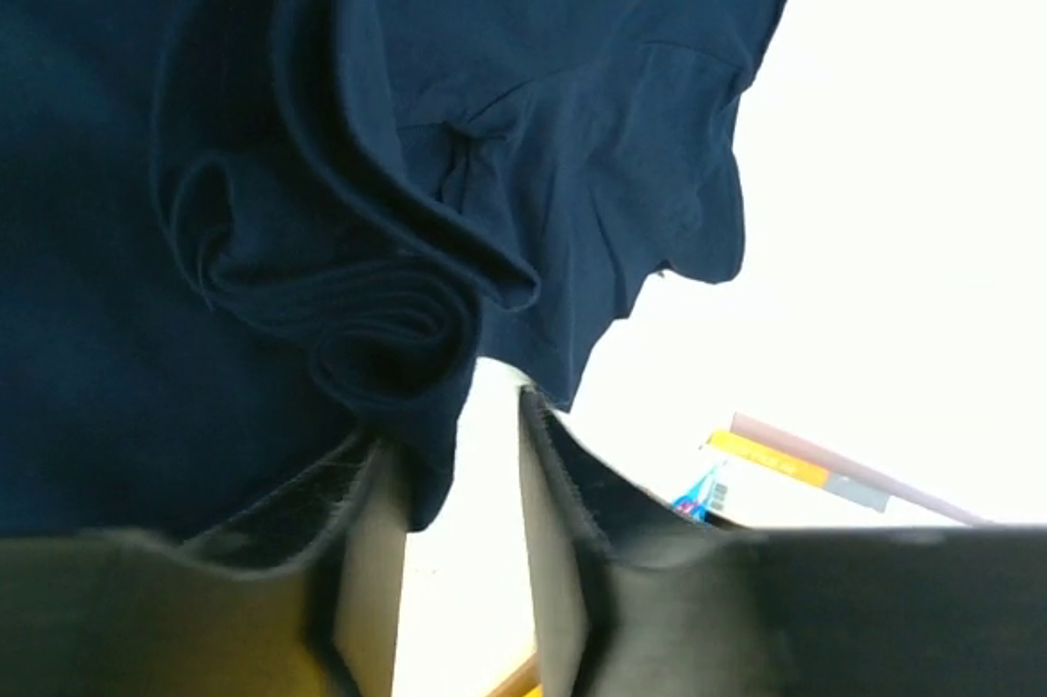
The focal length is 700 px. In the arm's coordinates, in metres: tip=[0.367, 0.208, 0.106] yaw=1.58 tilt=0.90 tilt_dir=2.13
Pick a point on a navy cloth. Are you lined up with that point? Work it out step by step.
Navy cloth: pixel (268, 150)
Where the gripper would land if it went straight down: (266, 308)
Error right in the picture ≈ -0.022 m
Error up in the picture ≈ 0.054 m
Picture right, in the arm's axes = (cos(yaw), sin(yaw)) = (cos(1.58), sin(1.58)) = (-0.009, 1.000)
Picture up, in the arm's axes = (-sin(yaw), cos(yaw)) = (-1.000, -0.009)
Move = error right * picture right + error up * picture up = -0.022 * (-0.009, 1.000) + 0.054 * (-1.000, -0.009) = (-0.054, -0.022) m
New position = tip + move = (0.367, 0.208) + (-0.054, -0.022) = (0.313, 0.186) m
Length of the move = sqrt((-0.054)^2 + (-0.022)^2) = 0.058 m
Lined up (within 0.02 m)? 0.058 >= 0.02, so no
